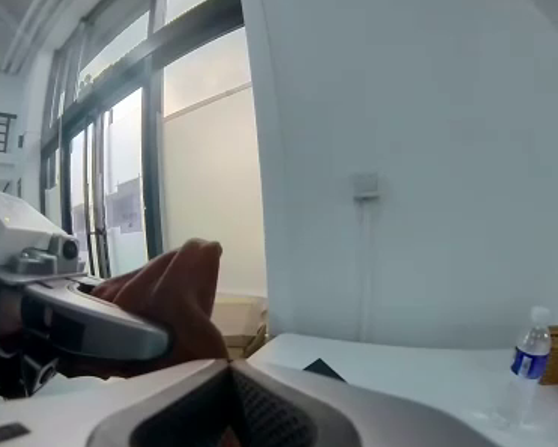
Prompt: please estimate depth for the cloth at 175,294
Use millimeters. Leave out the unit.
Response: 126

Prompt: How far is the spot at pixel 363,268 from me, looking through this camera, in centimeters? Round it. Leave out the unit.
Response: 75

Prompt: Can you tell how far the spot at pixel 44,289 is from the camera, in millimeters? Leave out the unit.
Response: 91

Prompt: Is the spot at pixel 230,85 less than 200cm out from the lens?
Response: yes

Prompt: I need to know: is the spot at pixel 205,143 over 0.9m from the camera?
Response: yes

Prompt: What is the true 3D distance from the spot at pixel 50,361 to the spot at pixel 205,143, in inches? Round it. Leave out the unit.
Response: 53

